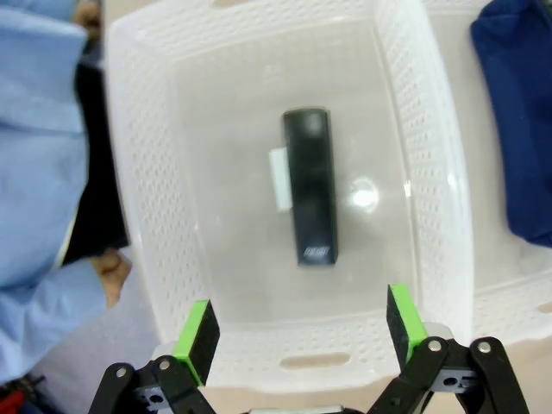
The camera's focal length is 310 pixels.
### how far the point at (285, 287) from the point at (467, 338)
In mm, please. Leave out the unit.
154

### Is the point at (81, 159) nearer to the point the photo was taken from than the point at (285, 287)?
No.

### Estimate, in the real 3D scene, the distance from the point at (429, 280) to the point at (322, 112). In mm, please. Leave out the unit.
155

